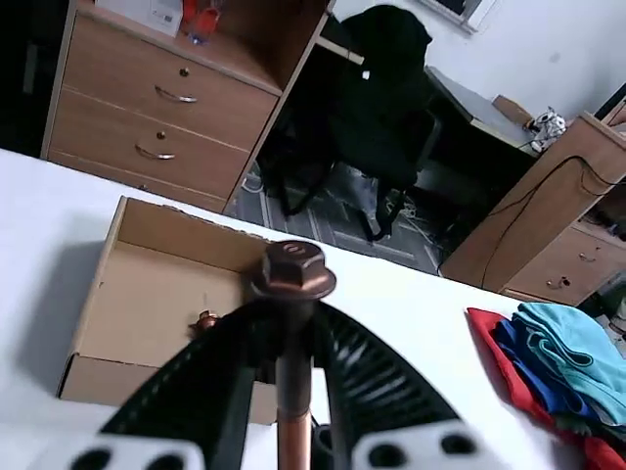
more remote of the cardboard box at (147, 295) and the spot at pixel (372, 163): The spot at pixel (372, 163)
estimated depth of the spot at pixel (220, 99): 1.15 m
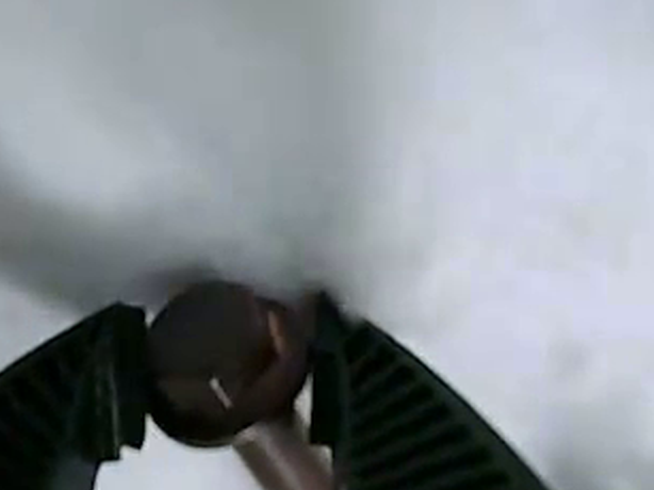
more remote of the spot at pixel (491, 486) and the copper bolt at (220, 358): The copper bolt at (220, 358)
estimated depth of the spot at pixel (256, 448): 0.14 m
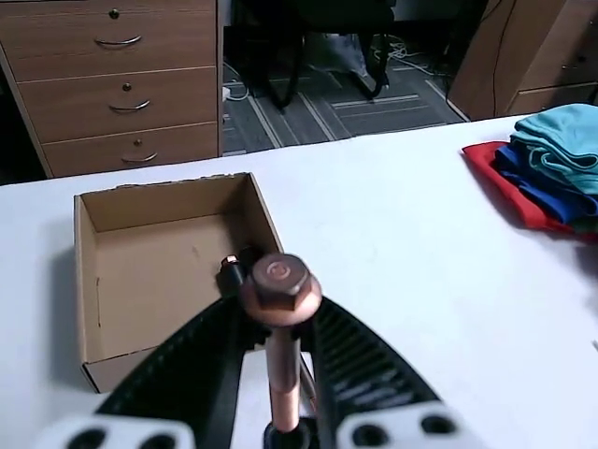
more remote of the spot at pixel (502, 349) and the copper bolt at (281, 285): The spot at pixel (502, 349)
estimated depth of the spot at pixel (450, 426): 0.08 m
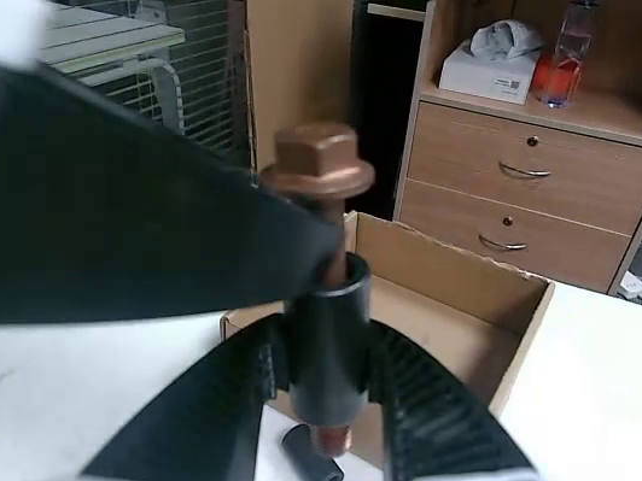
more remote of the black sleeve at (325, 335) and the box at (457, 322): The box
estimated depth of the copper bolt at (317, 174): 0.11 m
